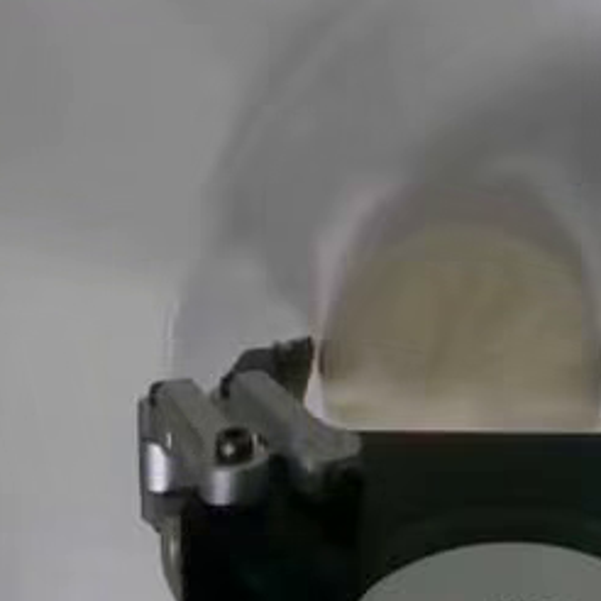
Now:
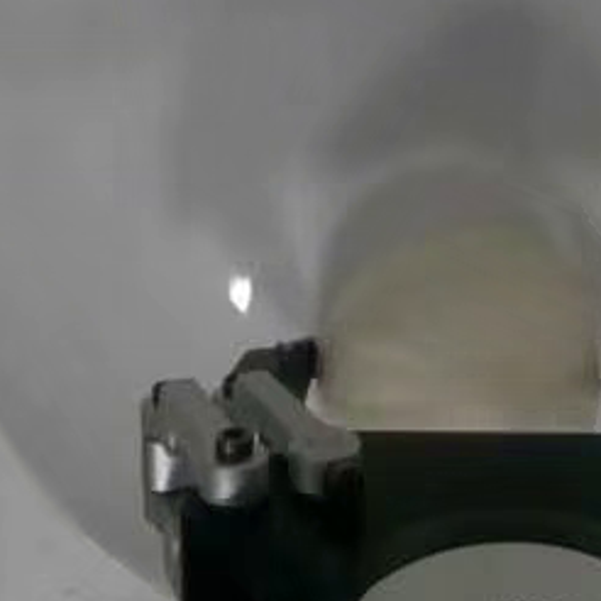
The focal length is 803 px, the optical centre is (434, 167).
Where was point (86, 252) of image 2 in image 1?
hidden
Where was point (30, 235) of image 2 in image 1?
hidden
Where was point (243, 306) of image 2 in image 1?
hidden
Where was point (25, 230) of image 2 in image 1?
hidden
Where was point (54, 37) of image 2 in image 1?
[316, 296]
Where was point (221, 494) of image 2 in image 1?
on the gripper
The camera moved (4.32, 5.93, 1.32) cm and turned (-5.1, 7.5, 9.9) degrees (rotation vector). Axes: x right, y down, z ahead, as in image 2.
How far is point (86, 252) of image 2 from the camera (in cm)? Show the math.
In image 1: hidden, so can't triangulate
Estimated depth ≈ 22.1 cm
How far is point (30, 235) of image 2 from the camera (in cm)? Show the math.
In image 1: hidden, so can't triangulate
Estimated depth ≈ 21.5 cm
